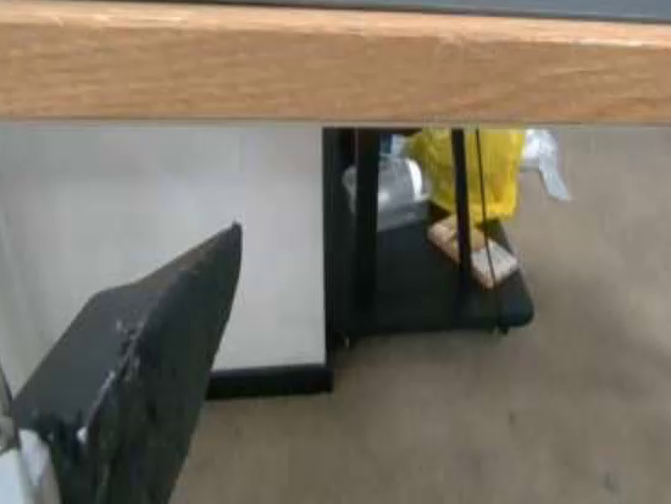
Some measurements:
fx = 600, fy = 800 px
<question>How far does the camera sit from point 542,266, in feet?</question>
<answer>4.6 feet.</answer>
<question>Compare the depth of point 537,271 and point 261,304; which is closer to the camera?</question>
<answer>point 261,304</answer>
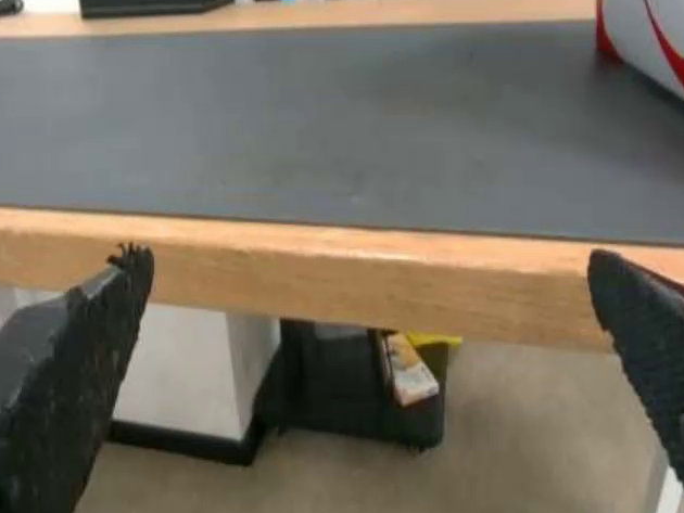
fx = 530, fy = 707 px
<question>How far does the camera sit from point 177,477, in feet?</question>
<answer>3.9 feet.</answer>
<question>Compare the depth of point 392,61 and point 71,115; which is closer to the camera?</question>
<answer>point 71,115</answer>
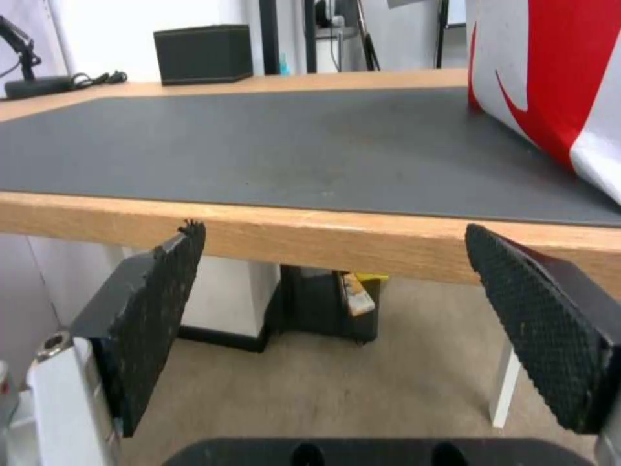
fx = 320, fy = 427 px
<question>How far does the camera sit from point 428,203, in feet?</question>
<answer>0.8 feet.</answer>
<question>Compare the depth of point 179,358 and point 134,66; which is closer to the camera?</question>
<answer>point 134,66</answer>
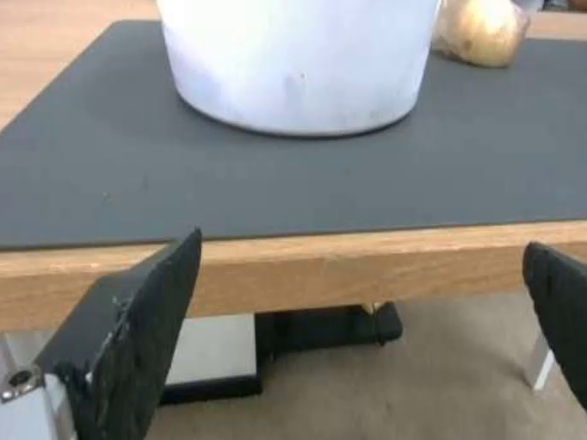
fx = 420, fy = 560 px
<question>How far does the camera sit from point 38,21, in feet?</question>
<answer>1.7 feet.</answer>
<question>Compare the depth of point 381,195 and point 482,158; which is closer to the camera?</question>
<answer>point 381,195</answer>
